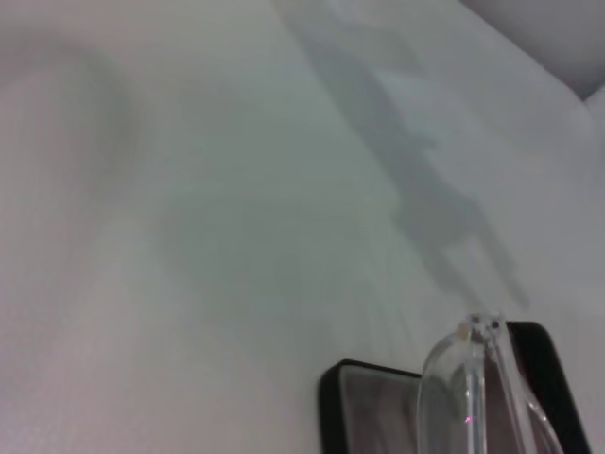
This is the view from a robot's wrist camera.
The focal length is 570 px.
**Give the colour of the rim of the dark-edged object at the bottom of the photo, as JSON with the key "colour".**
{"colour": "black"}

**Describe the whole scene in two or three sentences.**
A pale, mostly empty surface fills the view, with soft grey shadows falling across it. At the bottom right are clear, transparent parts next to dark, black-edged pieces. The picture is slightly blurry, and a darker grey area shows in the top right corner.

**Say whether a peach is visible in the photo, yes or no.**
No, there isn't one.

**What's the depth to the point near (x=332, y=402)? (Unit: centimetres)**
25.0

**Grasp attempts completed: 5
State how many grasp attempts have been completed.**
5 grasp attempts

